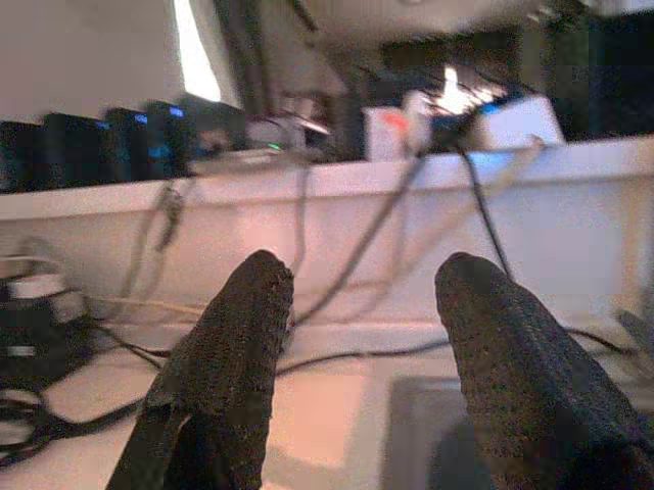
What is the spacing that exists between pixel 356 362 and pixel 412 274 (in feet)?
0.412

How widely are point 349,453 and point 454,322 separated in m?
0.302

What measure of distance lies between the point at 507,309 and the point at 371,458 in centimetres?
31.4

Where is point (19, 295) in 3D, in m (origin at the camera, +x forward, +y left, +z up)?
(0.509, 0.384, -0.061)

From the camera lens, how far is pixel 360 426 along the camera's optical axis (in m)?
0.384

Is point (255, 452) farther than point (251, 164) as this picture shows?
No

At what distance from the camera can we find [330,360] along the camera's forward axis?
50.7 cm

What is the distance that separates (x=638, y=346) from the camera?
0.381 metres

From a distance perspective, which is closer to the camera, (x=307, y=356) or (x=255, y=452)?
(x=255, y=452)

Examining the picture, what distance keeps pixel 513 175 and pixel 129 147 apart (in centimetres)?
51.3

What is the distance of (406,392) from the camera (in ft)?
1.407

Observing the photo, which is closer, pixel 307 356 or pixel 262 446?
pixel 262 446

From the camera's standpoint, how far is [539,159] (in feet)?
1.411

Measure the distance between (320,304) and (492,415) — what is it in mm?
451

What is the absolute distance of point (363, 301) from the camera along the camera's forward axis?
0.513m

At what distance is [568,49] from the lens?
537mm

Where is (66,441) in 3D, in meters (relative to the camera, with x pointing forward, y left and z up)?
(0.401, 0.257, -0.190)

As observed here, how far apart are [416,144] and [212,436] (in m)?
0.431

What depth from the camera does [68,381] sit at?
51.8 centimetres

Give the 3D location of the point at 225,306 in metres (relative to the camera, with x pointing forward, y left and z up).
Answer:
(0.077, 0.020, -0.011)

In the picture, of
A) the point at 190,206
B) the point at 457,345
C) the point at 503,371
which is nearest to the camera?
the point at 503,371

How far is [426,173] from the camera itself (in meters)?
0.449

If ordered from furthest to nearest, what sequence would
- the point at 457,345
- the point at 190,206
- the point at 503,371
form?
the point at 190,206
the point at 457,345
the point at 503,371
